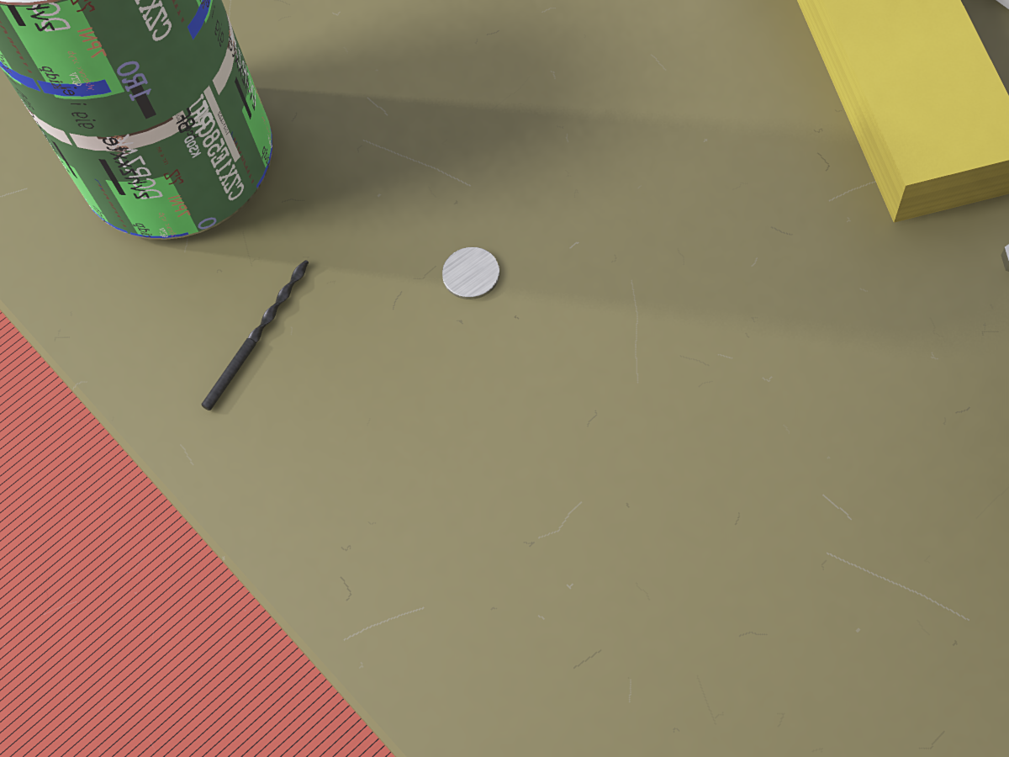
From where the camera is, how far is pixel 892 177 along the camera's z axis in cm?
42.7

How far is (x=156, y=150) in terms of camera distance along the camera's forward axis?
410 millimetres

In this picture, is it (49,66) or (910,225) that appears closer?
(49,66)

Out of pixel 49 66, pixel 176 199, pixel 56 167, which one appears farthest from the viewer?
pixel 56 167

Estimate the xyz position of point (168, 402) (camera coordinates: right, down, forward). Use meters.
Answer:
(-0.104, 0.007, 0.430)

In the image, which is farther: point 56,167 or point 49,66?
point 56,167

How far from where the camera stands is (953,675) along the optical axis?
37.4 centimetres

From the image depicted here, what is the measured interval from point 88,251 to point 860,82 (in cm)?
25.5

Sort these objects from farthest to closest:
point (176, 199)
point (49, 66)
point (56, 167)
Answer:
point (56, 167)
point (176, 199)
point (49, 66)

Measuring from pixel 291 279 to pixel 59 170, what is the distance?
0.10 meters

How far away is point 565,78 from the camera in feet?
1.55

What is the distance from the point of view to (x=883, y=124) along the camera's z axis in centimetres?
42.8

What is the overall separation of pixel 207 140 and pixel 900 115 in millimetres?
213

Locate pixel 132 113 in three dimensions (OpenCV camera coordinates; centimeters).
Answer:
(-10.5, -7.5, 39.3)

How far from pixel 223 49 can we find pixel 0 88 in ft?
0.41

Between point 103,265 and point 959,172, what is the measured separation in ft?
0.89

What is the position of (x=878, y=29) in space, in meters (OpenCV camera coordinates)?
(0.120, -0.112, 0.444)

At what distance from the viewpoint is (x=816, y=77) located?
18.24 inches

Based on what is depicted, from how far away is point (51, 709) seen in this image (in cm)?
134.4

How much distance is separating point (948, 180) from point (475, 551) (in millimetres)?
182

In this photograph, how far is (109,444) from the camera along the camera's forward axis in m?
1.46

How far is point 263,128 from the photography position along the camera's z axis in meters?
0.45
